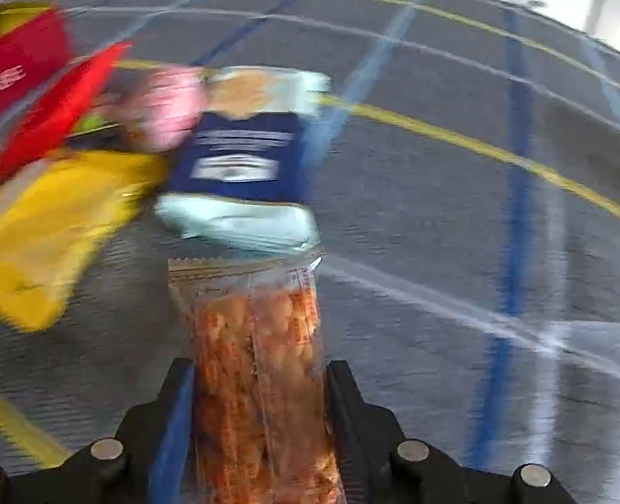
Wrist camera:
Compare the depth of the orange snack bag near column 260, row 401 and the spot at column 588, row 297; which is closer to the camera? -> orange snack bag near column 260, row 401
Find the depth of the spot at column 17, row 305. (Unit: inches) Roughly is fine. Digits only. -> 5
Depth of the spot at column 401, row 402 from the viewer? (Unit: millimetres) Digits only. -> 128
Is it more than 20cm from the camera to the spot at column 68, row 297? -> No.
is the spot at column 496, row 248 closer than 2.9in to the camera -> No.
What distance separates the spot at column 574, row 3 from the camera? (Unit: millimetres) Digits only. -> 712
